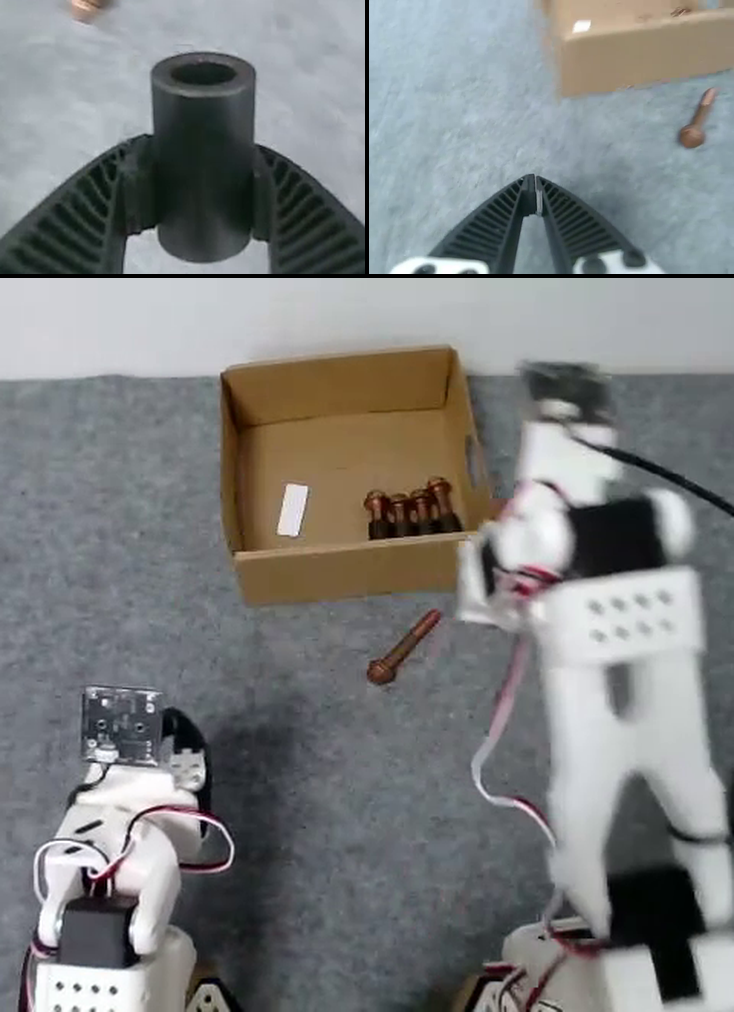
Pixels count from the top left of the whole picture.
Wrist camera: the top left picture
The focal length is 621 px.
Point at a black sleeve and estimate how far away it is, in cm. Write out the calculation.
Position in the image: (202, 126)
Opposite edges: (202, 51), (206, 262)
Apparent size = √((206 − 202)² + (262 − 51)²) = 211 px
True size ≈ 4.2 cm
Distance = focal length × true size ÷ apparent size = 621 × 4.2 ÷ 211 = 12.4 cm
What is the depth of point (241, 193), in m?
0.122
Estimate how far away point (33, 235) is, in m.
0.099
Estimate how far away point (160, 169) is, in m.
0.121
